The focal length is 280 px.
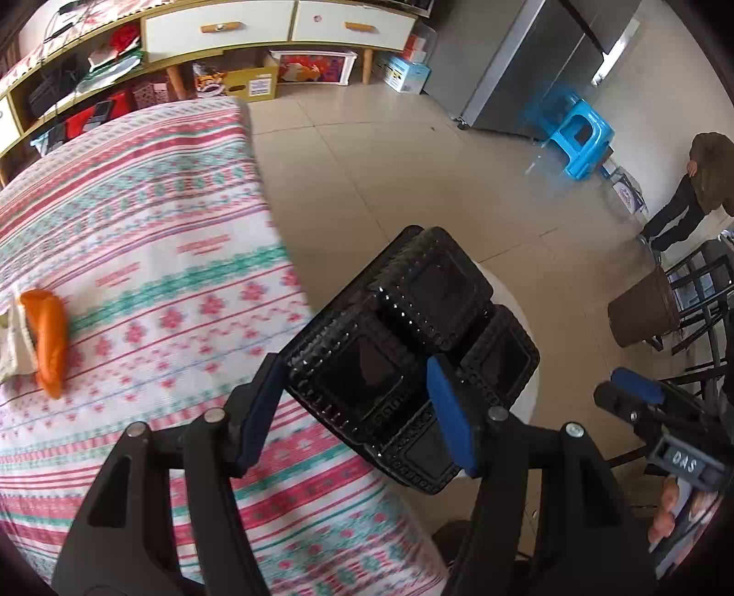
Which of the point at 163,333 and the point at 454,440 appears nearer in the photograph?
the point at 454,440

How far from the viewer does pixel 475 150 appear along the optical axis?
95.9 cm

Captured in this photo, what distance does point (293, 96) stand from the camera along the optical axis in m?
0.836

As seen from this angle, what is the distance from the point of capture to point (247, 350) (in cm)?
15.6

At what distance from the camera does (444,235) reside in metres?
0.125

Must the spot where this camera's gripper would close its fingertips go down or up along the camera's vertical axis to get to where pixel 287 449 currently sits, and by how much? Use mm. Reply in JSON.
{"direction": "down", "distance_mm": 56}

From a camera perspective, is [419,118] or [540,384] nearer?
[540,384]

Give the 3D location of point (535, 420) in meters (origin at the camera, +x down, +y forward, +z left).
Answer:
(0.321, 0.530, -0.442)

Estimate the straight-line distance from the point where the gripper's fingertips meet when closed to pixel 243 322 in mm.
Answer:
77

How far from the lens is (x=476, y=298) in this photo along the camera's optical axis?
4.90 inches

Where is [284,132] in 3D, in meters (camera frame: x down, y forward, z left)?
(-0.465, 0.727, 0.208)

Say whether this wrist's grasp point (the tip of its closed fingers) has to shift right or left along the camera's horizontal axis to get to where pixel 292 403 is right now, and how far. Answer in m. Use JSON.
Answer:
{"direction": "left", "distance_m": 0.036}

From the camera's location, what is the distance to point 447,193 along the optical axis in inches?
30.42

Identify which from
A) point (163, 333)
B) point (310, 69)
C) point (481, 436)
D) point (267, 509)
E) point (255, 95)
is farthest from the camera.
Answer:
point (310, 69)

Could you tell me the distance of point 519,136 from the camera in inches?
48.54

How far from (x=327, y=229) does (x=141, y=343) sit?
1.652 ft

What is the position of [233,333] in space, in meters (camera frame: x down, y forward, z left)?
(0.027, 0.158, 0.073)

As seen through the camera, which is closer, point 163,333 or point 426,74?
point 163,333

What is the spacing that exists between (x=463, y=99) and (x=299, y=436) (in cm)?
126.7

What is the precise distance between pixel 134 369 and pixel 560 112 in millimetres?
1961

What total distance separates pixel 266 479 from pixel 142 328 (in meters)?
0.117

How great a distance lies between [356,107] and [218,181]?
89.2cm

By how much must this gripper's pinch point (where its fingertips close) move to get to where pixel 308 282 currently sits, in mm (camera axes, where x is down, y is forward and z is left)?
(-48, 411, 88)

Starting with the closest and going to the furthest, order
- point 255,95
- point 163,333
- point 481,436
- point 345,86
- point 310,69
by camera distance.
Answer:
point 481,436, point 163,333, point 255,95, point 310,69, point 345,86

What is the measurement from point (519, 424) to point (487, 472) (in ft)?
0.070

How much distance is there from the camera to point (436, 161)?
2.749 ft

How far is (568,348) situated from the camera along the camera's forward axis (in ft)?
2.132
